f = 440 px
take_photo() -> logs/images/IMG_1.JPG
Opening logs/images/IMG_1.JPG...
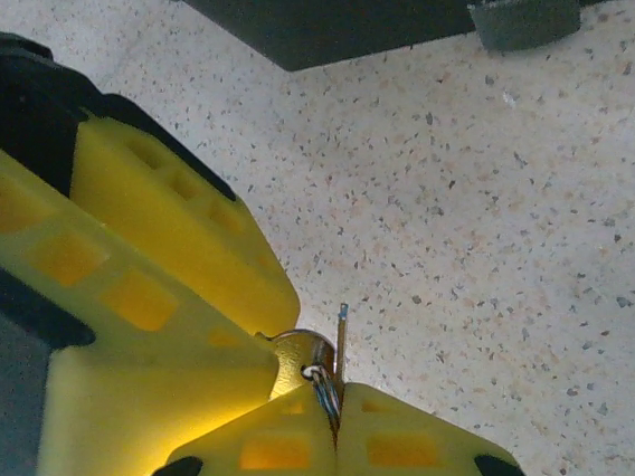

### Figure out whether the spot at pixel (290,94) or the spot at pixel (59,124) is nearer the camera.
The spot at pixel (59,124)

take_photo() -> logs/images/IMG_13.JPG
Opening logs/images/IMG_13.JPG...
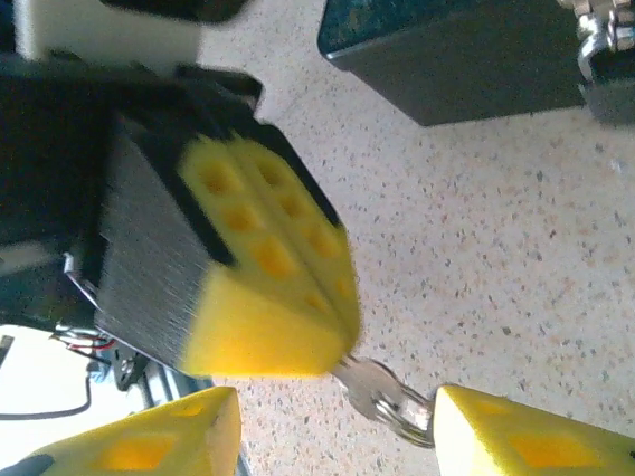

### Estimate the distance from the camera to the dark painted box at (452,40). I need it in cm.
17.3 centimeters

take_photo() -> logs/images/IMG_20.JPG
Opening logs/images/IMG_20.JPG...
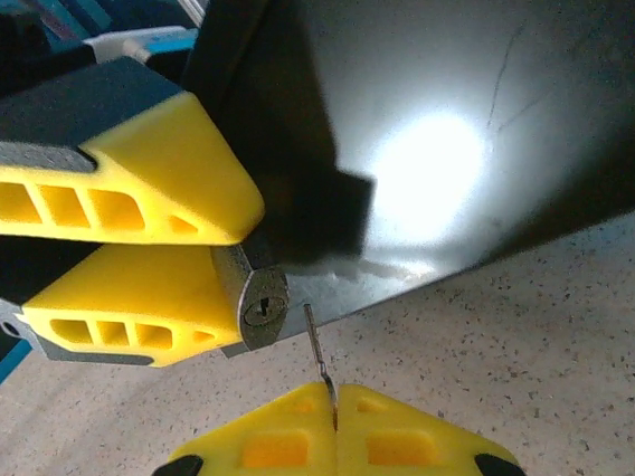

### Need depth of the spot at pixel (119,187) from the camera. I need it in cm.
9.5 centimeters

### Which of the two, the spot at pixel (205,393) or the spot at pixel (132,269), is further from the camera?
The spot at pixel (205,393)

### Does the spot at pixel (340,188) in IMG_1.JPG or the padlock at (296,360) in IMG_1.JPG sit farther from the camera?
The spot at pixel (340,188) in IMG_1.JPG

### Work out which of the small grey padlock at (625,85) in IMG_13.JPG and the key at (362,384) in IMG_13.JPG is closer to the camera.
The key

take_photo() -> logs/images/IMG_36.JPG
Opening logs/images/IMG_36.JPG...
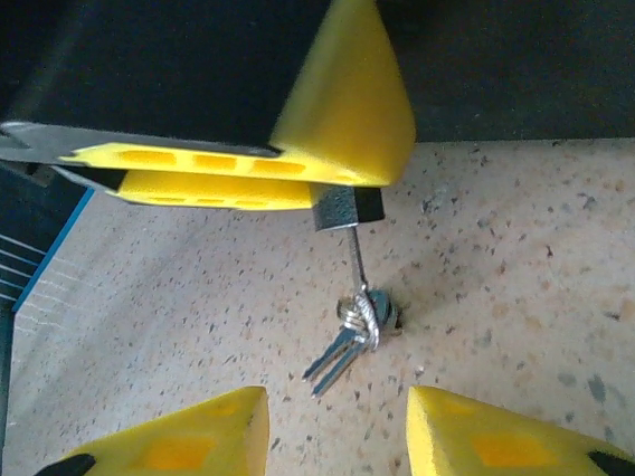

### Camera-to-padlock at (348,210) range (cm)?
9.7 centimeters

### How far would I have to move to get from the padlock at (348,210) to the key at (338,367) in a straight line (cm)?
6.3 centimeters

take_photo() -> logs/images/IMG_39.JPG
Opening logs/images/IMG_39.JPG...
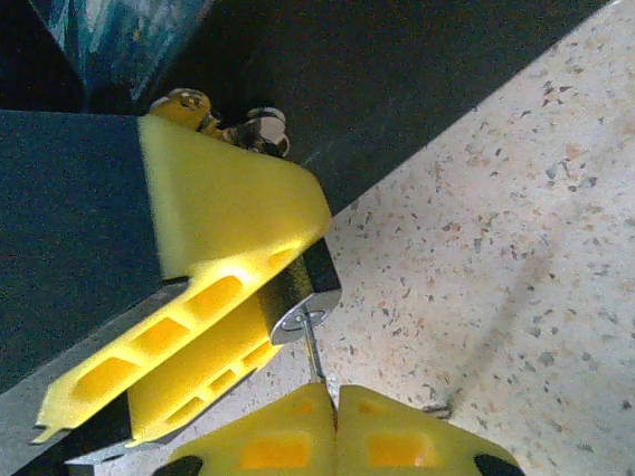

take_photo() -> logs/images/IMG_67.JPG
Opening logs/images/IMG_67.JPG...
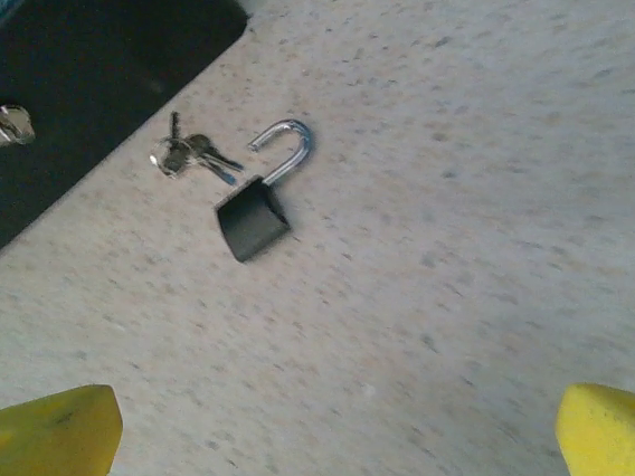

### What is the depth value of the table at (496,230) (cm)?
16.7 centimeters

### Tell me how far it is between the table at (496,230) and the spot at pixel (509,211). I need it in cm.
0.9 centimeters

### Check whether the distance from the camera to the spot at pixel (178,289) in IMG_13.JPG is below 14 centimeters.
Yes

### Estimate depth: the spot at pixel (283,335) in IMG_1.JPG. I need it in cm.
9.5 centimeters

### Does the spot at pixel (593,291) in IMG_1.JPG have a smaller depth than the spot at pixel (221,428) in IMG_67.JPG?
Yes

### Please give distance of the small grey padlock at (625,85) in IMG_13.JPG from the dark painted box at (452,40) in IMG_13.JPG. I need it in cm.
6.5 centimeters

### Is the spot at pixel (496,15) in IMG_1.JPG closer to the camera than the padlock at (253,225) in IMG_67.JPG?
Yes

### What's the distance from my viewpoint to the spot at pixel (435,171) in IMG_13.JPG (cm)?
24.8 centimeters

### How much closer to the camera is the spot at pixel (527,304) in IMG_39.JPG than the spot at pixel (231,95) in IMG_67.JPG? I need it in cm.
12.0 centimeters

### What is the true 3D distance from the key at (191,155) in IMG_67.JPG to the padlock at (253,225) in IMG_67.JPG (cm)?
6.6 centimeters

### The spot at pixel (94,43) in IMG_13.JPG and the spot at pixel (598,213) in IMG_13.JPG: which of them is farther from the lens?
The spot at pixel (598,213) in IMG_13.JPG

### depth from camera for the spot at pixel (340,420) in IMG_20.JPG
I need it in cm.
7.3 centimeters

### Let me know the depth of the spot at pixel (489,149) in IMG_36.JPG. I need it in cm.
13.6 centimeters

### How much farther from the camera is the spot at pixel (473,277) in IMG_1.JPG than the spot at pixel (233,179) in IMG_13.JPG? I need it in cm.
5.7 centimeters

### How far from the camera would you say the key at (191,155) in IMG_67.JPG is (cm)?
23.5 centimeters

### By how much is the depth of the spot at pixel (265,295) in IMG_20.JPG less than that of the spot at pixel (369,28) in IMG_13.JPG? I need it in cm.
8.0 centimeters

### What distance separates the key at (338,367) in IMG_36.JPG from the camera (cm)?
13.8 centimeters

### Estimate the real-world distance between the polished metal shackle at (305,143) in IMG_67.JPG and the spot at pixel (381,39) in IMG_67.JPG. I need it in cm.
6.0 centimeters

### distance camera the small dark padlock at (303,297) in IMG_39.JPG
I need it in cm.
9.7 centimeters

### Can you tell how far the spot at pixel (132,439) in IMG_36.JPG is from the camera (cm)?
6.8 centimeters

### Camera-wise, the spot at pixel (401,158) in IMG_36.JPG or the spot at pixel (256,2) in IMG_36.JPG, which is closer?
The spot at pixel (256,2) in IMG_36.JPG

